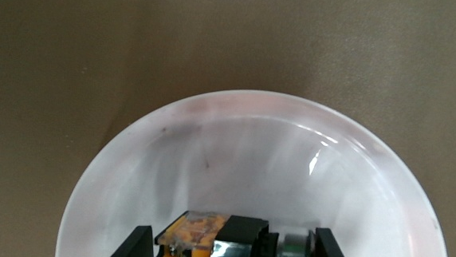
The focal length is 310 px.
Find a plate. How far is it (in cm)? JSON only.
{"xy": [279, 158], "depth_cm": 15.4}
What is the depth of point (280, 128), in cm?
15.2
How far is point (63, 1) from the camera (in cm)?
15.4
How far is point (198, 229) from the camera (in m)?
0.14
